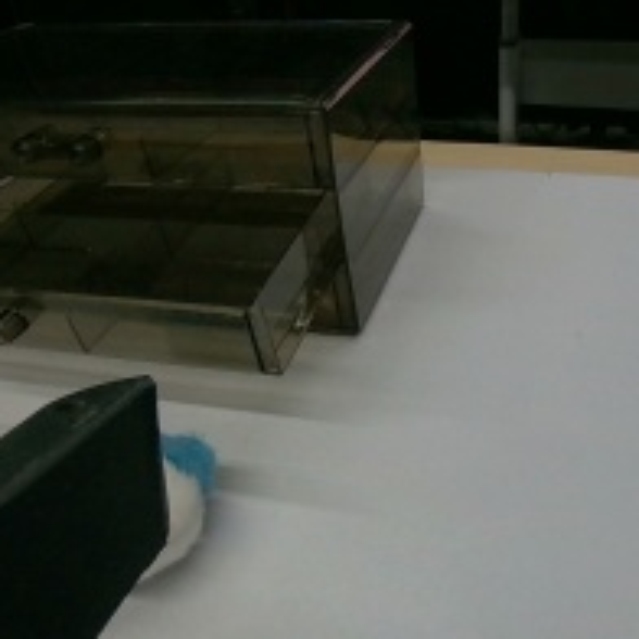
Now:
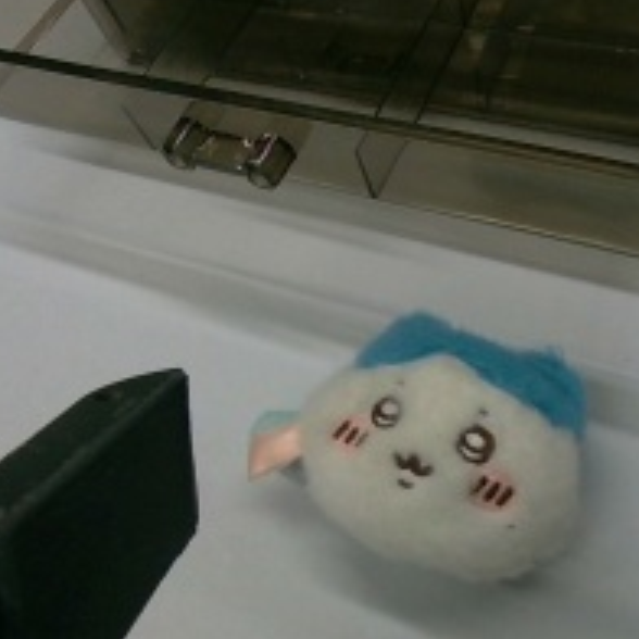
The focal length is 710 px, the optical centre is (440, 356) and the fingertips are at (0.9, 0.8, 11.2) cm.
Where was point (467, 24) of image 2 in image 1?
[174, 255]
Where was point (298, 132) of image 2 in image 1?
[32, 310]
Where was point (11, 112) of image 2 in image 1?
out of view
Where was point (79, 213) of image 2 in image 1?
out of view
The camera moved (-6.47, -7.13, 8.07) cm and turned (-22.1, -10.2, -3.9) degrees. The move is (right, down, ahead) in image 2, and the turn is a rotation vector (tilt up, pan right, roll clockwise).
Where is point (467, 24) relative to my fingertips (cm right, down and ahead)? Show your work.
Same point in image 1: (174, 255)
Lens distortion: small
With the camera's turn undone = (174, 255) rotated by (22.1, 10.2, 3.9) degrees = (302, -60)
Parallax in x = 302 - 467 = -165 px
Pixels from centre = 302 - 440 = -138 px
Depth = (focal length * move right - pixels from centre * move ahead) / parallax = (710 * (-6.47) - (-138) * 8.07) / (-165) = (-4593.7 - (-1113.66)) / (-165) = -3480.04 / (-165) = 21.1 cm
Right of the camera = (x - centre x) * depth / focal length = (467 - 440) * 21.1 / 710 = 0.8 cm
Down from the camera = (y - centre y) * depth / focal length = (24 - 356) * 21.1 / 710 = -9.9 cm
From the fingertips = (right, down, depth) - fingertips = (0.8, -9.9, 21.1) - (0.9, 0.8, 11.2) = (-0.1, -10.7, 9.9) cm
Between the fingers? no
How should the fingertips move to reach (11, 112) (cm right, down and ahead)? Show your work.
Same point in image 1: out of view, so can't triangulate
Estimated depth ≈ 21.7 cm
Right of the camera ≈ -13.3 cm
Down from the camera ≈ -7.6 cm
From the fingertips = (right, down, depth) - fingertips = (-13.3, -7.6, 21.7) - (0.9, 0.8, 11.2) = (-14.2, -8.4, 10.5) cm
Between the fingers? no
